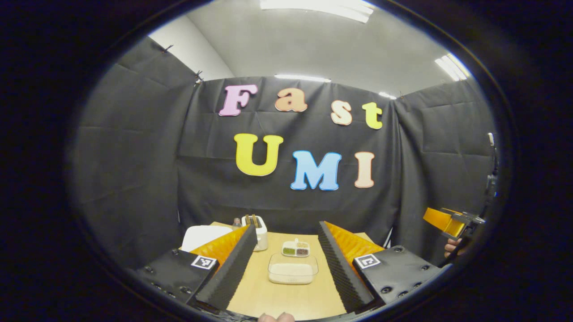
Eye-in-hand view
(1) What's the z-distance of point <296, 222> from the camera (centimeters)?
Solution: 102.6
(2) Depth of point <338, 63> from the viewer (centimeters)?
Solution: 190.0
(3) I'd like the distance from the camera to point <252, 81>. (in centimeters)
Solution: 108.2
